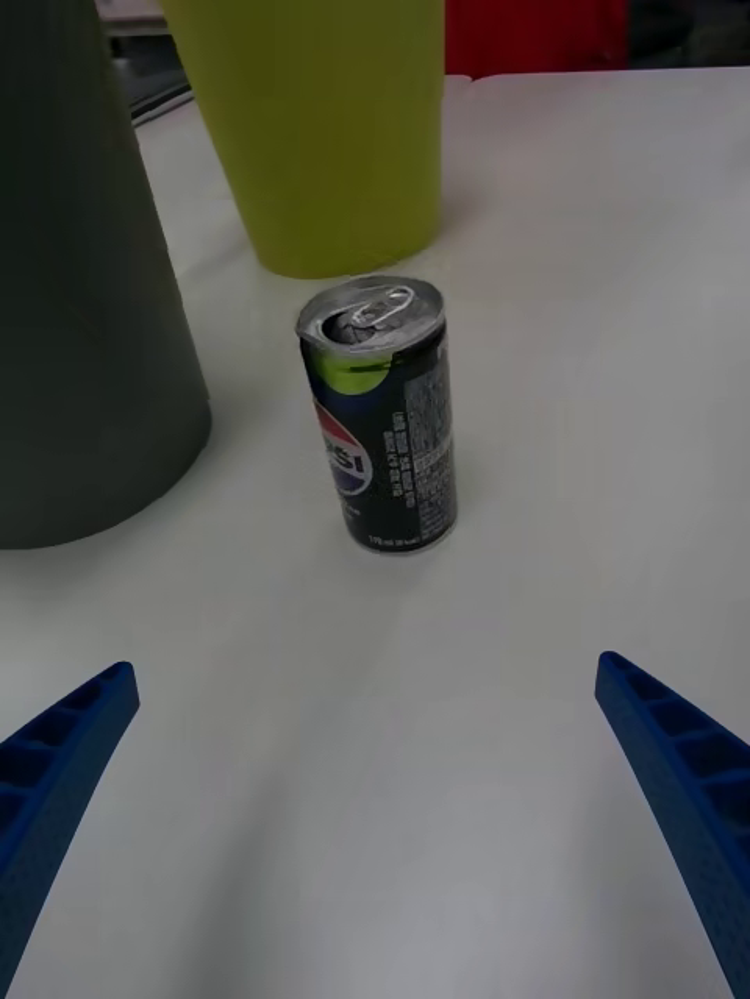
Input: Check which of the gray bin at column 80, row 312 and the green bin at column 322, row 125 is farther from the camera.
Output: the green bin
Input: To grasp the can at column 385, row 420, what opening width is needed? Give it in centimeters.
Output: 4.9 centimeters
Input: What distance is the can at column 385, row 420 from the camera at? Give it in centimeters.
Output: 21.1 centimeters
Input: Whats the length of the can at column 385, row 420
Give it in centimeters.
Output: 11.1 centimeters
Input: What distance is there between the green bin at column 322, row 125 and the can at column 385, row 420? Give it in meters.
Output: 0.274 meters
